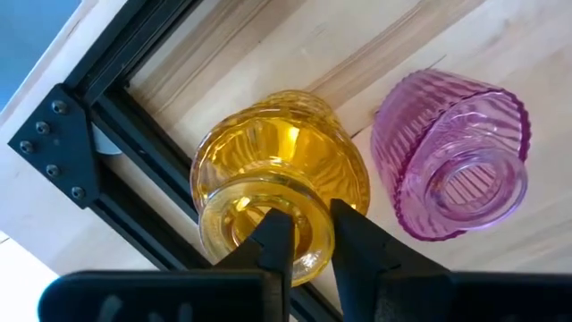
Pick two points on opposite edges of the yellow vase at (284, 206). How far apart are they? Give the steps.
Physical span ~ 6.8 cm
Edge pixels: (236, 113), (319, 274)
Span in the image = sqrt((319 - 236)**2 + (274 - 113)**2) = 181 px
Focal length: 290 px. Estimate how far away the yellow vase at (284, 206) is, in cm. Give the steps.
Depth = focal length * physical span / span in the image = 290 * 6.8 / 181 = 10.9 cm
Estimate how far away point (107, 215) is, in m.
0.200
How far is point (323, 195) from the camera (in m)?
0.110
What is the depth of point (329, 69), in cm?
16.7
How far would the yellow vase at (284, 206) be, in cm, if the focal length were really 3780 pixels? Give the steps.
Depth = focal length * physical span / span in the image = 3780 * 6.8 / 181 = 142.0 cm
